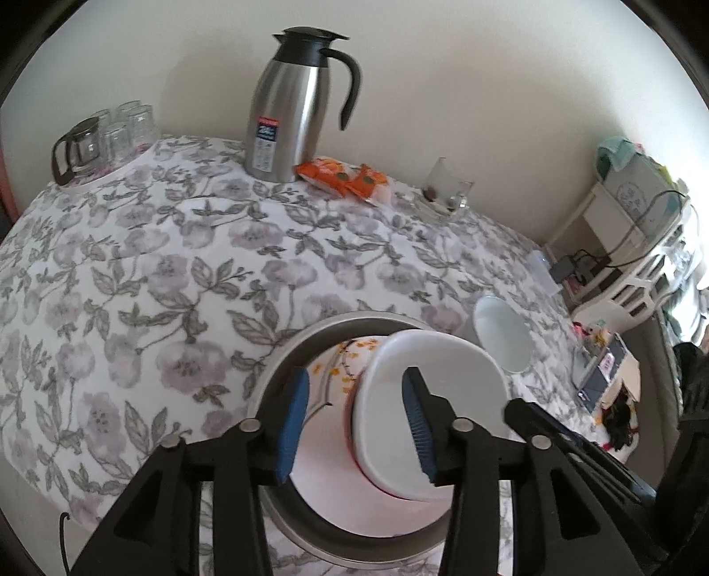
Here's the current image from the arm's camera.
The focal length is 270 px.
### For this image, is the camera closer to point (378,260) or not, when compared with point (580,349)? Answer yes or no.
yes

### Estimate how far from the lens point (249,153) is. Write numbers in words.
thirty-nine centimetres

### What's the depth of point (391,287) in this frame? Write numbers in words.
thirty-seven centimetres

### How much distance separates the camera from point (288,158)? Write numbers in words.
thirty-nine centimetres

